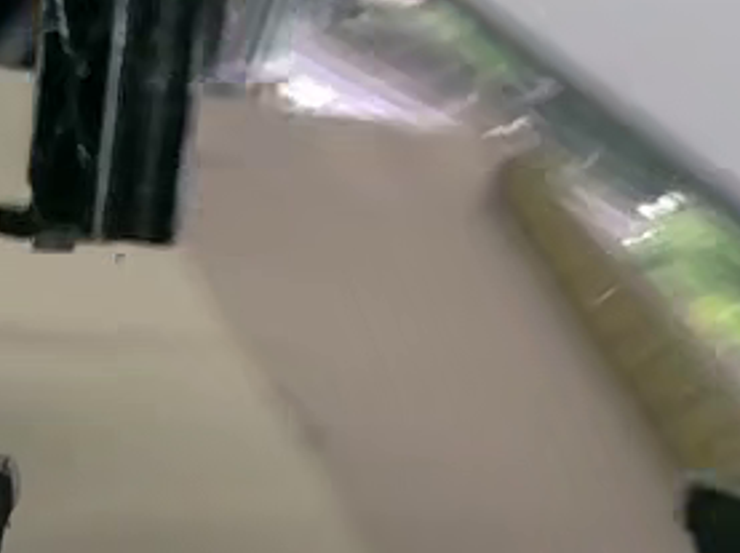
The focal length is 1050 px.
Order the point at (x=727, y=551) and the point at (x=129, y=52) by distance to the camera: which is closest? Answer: The point at (x=727, y=551)
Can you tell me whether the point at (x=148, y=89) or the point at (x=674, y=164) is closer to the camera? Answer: The point at (x=148, y=89)
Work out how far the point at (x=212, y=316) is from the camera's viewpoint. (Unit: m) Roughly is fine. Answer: 0.54 m
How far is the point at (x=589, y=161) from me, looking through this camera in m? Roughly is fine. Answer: 0.92 m
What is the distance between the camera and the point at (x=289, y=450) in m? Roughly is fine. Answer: 0.47 m
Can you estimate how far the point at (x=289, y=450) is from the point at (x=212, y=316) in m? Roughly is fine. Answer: 0.10 m
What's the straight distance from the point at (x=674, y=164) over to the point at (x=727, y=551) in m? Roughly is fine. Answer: 0.81 m
